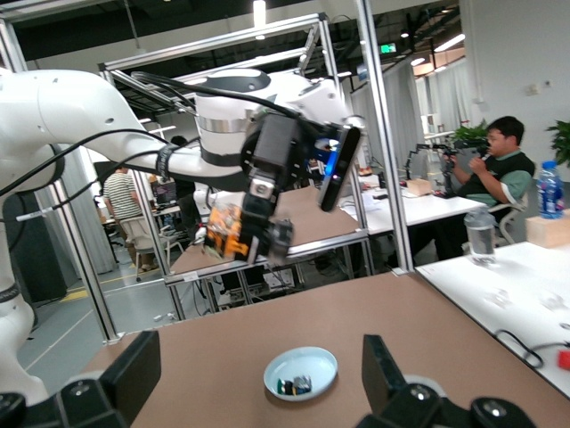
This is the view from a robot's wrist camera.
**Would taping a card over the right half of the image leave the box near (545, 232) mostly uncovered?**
no

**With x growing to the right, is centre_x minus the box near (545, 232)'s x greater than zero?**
no

